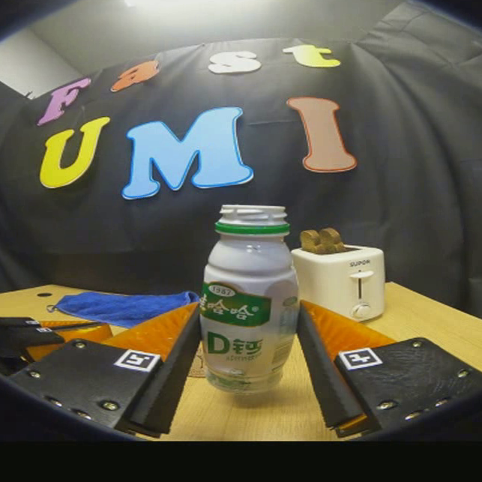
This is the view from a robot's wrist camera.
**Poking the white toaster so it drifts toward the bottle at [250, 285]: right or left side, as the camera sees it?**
right

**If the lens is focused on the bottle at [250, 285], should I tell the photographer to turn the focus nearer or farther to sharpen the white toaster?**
farther

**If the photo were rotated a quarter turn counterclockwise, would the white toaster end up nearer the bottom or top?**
top

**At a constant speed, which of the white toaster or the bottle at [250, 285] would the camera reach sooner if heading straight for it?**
the bottle

